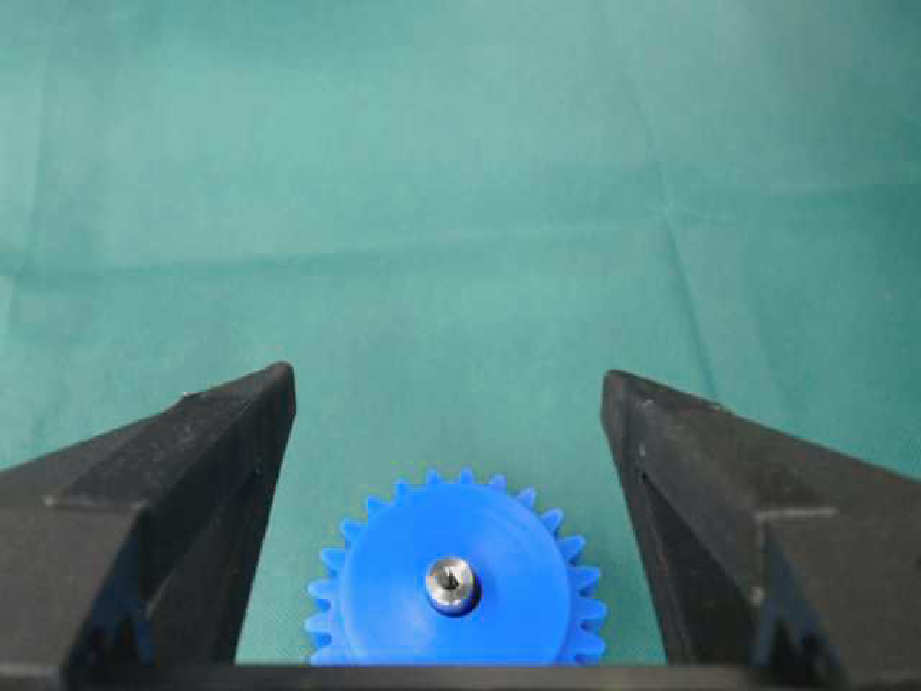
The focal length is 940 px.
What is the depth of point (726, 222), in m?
0.35
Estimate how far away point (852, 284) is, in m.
0.33
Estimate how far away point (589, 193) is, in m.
0.35
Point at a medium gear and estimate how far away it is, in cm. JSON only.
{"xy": [382, 590], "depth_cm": 23.6}
